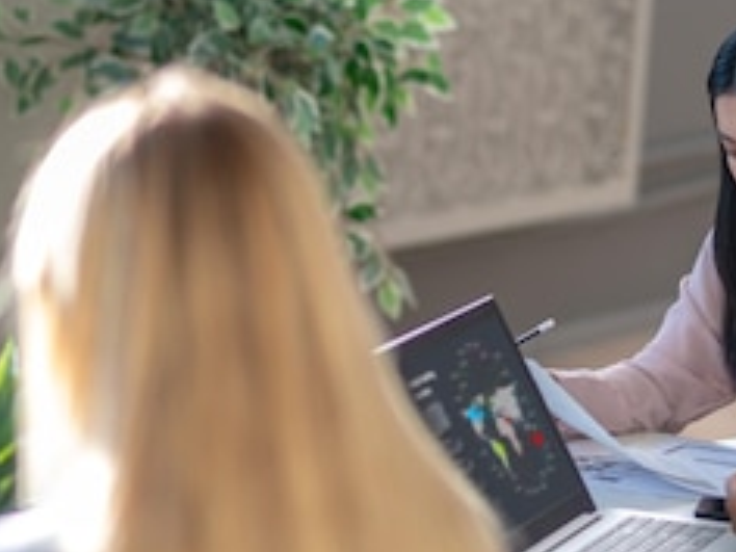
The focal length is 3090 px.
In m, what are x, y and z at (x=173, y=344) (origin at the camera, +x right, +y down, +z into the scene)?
(-0.10, 0.04, 1.63)

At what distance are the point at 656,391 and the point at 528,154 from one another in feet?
9.07

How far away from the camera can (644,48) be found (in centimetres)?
639

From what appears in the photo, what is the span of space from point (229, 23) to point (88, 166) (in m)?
2.92

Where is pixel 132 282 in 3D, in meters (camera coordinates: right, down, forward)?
(-0.12, 0.00, 1.63)

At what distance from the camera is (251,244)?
5.38 feet

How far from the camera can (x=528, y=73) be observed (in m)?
6.12

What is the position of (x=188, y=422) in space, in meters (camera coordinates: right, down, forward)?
(-0.09, 0.08, 1.62)

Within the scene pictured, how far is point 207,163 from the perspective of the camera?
1.65m

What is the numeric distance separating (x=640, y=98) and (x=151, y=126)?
15.8ft

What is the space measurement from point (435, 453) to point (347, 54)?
3028mm

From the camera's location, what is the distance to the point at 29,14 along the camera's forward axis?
4.77 m

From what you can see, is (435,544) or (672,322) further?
(672,322)

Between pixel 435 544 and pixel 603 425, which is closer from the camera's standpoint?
pixel 435 544

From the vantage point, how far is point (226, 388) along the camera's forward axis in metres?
1.62

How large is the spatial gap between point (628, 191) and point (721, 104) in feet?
10.3

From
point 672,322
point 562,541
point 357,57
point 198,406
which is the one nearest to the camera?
point 198,406

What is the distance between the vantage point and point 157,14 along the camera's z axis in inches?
184

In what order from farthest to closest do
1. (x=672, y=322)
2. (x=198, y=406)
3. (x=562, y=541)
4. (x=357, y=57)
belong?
(x=357, y=57) → (x=672, y=322) → (x=562, y=541) → (x=198, y=406)

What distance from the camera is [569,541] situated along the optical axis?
2.90m

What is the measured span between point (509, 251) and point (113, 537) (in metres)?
4.71

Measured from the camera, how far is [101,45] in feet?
16.0
